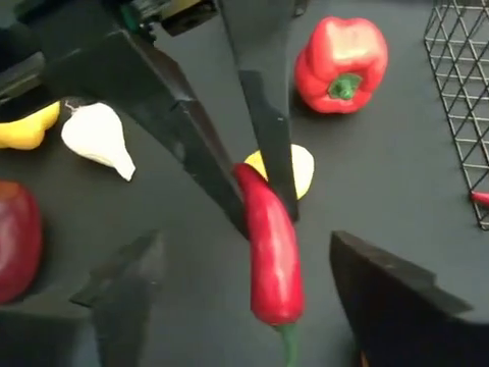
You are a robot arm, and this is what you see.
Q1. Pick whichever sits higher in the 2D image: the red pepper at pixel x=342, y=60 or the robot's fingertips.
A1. In the 2D image, the red pepper at pixel x=342, y=60 appears higher than the robot's fingertips.

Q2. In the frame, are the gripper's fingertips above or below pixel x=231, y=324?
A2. The gripper's fingertips appear above pixel x=231, y=324 in the frame.

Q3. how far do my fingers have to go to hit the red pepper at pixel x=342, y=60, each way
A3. The red pepper at pixel x=342, y=60 is 0.088 m right, 0.056 m up and 0.193 m forward.

